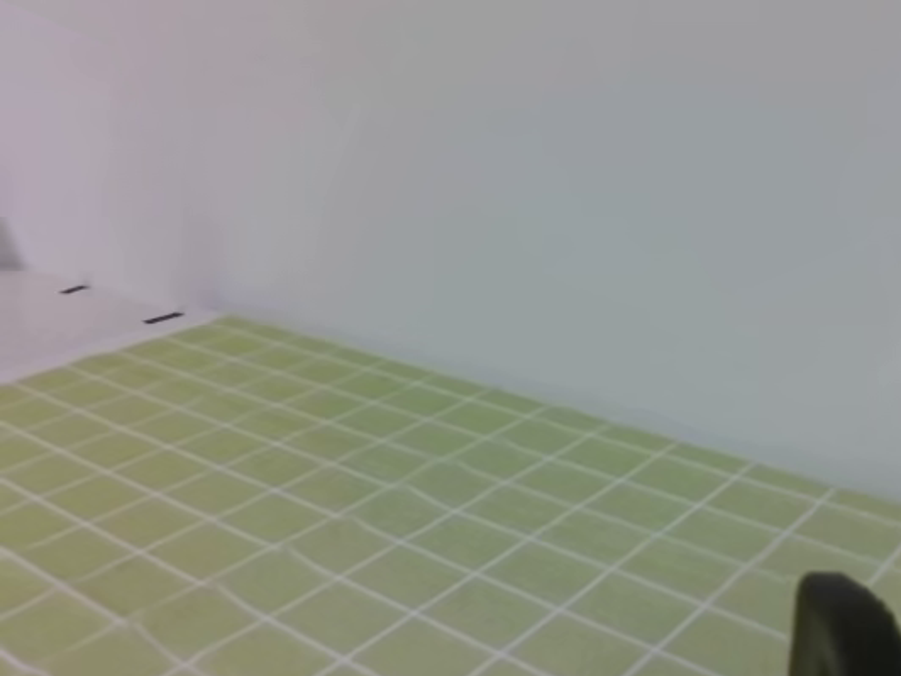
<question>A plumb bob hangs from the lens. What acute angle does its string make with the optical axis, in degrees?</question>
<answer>~72°</answer>
